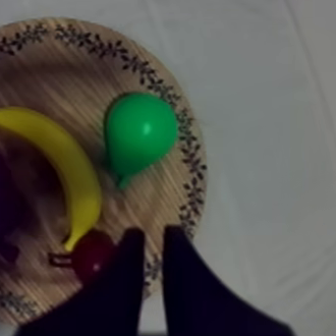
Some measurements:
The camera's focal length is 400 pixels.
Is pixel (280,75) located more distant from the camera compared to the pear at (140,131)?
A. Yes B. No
A. Yes
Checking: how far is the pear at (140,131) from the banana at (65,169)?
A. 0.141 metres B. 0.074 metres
B. 0.074 metres
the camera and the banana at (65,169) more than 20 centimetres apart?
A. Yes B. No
A. Yes
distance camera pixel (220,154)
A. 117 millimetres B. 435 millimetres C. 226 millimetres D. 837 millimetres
B. 435 millimetres
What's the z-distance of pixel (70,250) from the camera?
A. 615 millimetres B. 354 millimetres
B. 354 millimetres
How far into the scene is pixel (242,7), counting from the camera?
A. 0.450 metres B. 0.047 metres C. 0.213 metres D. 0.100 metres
A. 0.450 metres
